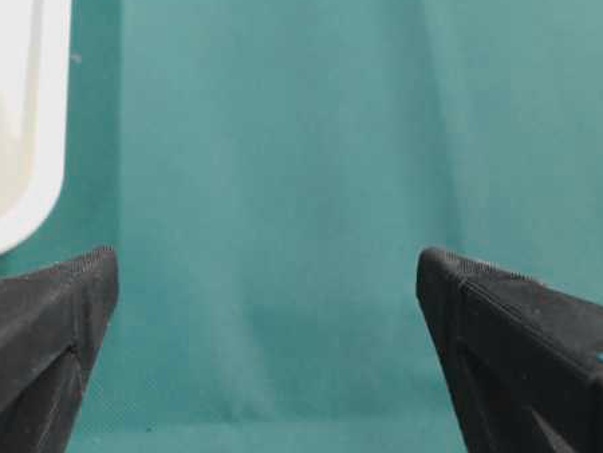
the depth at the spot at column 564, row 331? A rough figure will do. Estimated at 4 inches.
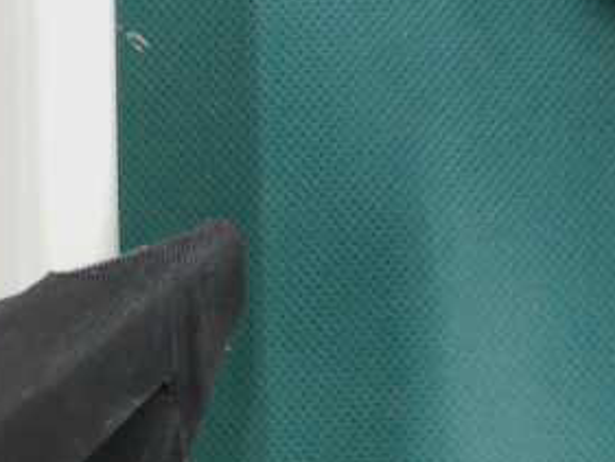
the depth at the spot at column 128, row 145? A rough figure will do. Estimated at 9 inches.
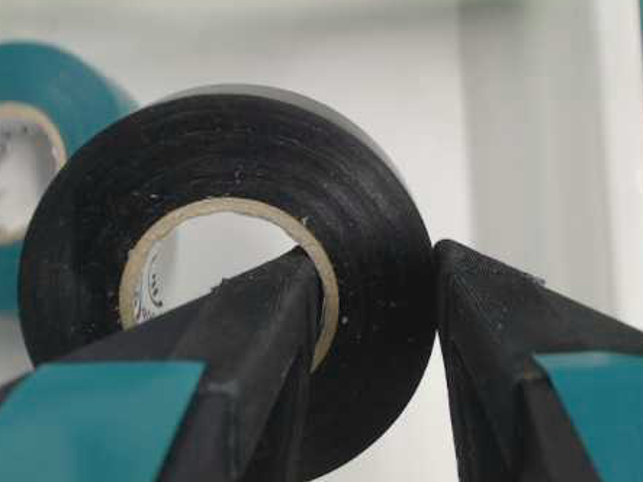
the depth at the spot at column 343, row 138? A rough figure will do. Estimated at 6 inches.
